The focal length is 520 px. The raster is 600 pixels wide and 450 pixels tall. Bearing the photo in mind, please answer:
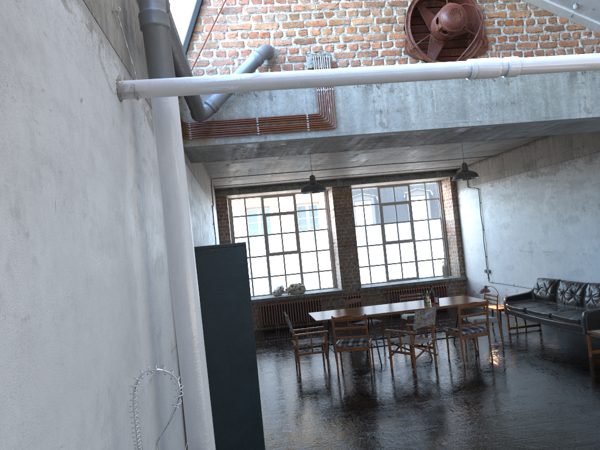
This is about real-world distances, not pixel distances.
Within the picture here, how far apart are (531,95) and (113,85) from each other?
5.38 meters

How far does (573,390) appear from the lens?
22.0 ft

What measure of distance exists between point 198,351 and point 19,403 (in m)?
1.67

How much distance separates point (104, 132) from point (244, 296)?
10.6ft

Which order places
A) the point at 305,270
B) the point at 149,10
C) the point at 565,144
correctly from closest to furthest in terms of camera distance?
the point at 149,10 → the point at 565,144 → the point at 305,270

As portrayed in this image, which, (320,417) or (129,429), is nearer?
(129,429)

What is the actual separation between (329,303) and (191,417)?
1163 cm

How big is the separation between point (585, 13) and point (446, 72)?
15.6 ft

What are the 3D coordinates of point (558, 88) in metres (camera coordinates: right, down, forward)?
(3.17, -1.67, 6.36)

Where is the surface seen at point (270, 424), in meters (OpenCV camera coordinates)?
(-0.37, 2.50, 6.52)

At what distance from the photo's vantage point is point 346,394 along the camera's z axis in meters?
7.46

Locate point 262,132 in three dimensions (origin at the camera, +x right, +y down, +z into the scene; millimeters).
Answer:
(-424, -1058, 5922)

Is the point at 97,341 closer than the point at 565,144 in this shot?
Yes

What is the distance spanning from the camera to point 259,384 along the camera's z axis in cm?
849

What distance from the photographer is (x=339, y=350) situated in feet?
27.9

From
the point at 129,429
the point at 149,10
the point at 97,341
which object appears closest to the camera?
the point at 97,341

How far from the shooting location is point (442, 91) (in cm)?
619

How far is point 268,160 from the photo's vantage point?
10.1 meters

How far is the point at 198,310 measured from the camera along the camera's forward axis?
2895mm

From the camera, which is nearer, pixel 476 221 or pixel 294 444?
pixel 294 444

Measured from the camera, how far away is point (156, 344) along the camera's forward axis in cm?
307

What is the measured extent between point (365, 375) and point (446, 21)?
17.7ft

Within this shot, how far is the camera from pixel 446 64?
2.84m
